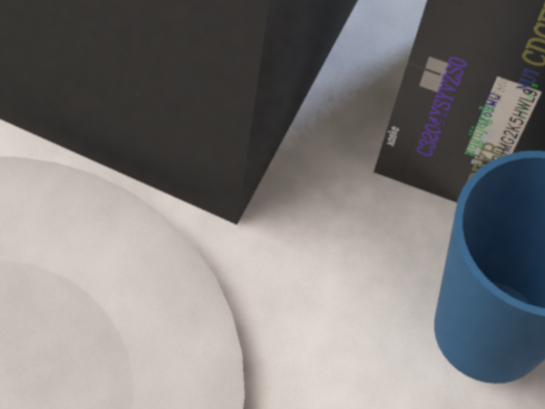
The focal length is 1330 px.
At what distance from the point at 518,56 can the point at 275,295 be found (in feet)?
0.496

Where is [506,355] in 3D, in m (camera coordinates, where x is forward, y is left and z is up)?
(0.535, -0.093, -0.060)

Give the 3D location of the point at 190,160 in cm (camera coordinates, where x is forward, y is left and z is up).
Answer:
(56.9, 3.5, 1.9)

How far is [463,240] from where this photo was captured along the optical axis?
499mm

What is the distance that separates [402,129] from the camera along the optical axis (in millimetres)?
581

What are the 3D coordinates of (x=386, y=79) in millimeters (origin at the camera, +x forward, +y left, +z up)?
(645, -55, 60)

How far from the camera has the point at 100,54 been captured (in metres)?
0.530

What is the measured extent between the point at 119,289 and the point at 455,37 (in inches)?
6.99

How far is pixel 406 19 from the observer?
2.176ft

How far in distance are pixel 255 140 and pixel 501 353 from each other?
13.1 cm

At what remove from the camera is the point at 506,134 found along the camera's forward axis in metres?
0.557

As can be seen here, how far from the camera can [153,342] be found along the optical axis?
1.834 ft

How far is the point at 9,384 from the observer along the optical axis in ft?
1.800

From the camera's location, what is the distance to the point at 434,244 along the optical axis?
23.75 inches

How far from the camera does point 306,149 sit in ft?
2.039
